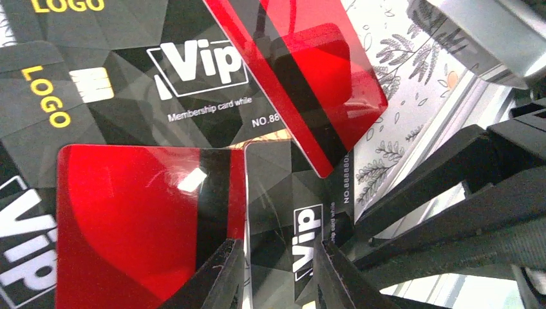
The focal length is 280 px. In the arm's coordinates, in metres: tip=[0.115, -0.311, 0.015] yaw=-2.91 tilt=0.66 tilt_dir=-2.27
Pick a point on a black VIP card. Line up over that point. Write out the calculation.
Black VIP card: at (300, 210)
Where the gripper would land: (267, 246)
Gap right in the picture ≈ 0.015 m
Gap up in the picture ≈ 0.011 m
Picture right, in the arm's axes = (cos(yaw), sin(yaw)) = (cos(-2.91), sin(-2.91)) = (-0.973, -0.230)
Picture up, in the arm's axes = (-sin(yaw), cos(yaw)) = (0.230, -0.973)
Move = gap right · picture right + gap up · picture up = 0.015 · (-0.973, -0.230) + 0.011 · (0.230, -0.973) = (-0.012, -0.014) m
New position = tip + move = (0.115, -0.311) + (-0.012, -0.014) = (0.103, -0.325) m
Length of the move = √((-0.012)² + (-0.014)²) = 0.018 m
Already lined up (within 0.02 m)? 0.018 < 0.02, so yes
